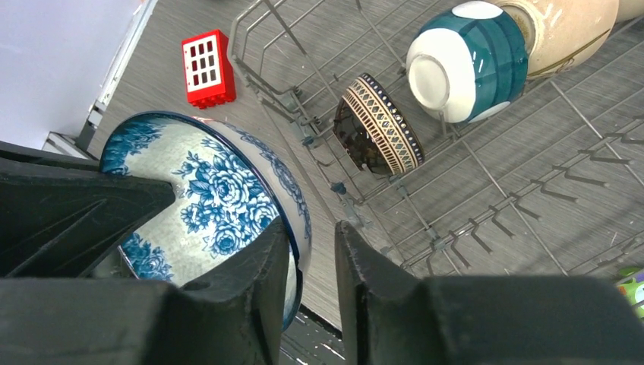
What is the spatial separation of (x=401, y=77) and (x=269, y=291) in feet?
1.293

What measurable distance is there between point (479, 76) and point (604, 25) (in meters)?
0.116

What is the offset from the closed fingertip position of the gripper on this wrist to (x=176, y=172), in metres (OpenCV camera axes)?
(-0.076, -0.026, 0.034)

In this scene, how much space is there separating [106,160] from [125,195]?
1.9 cm

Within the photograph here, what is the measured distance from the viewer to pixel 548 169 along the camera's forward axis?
1.240 feet

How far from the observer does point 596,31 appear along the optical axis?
28.0 cm

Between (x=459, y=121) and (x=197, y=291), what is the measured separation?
1.030 feet

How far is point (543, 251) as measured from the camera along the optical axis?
37.6 cm

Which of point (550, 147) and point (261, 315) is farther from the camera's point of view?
point (550, 147)

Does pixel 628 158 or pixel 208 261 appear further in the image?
pixel 628 158

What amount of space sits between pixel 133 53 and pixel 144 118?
1.690 feet

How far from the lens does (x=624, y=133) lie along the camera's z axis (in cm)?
35.6

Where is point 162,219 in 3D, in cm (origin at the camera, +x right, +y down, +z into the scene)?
(-9.4, 2.0, 19.7)

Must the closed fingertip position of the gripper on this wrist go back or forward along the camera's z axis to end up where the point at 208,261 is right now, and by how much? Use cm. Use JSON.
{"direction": "forward", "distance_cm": 5.1}

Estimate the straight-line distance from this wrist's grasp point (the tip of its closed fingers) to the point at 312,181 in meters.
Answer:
0.308

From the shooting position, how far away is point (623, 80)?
0.361 m

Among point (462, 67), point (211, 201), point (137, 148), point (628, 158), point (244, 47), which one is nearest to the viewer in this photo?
point (137, 148)

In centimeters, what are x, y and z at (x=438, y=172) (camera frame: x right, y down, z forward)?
(15.1, -1.8, 41.1)

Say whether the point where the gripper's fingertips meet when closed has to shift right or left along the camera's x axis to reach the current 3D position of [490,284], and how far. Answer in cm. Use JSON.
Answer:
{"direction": "right", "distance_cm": 2.1}

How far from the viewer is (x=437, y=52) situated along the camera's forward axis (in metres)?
0.293

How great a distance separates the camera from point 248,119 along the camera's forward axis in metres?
0.486

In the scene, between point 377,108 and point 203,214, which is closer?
point 203,214

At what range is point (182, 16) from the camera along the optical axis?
0.526m

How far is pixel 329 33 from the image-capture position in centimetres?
45.8

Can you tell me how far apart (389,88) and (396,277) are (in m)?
0.390

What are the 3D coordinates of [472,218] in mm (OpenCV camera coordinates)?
(188, 39, 397)

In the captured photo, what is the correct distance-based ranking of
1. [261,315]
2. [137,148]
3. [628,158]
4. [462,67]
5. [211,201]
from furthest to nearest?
[628,158]
[462,67]
[211,201]
[137,148]
[261,315]
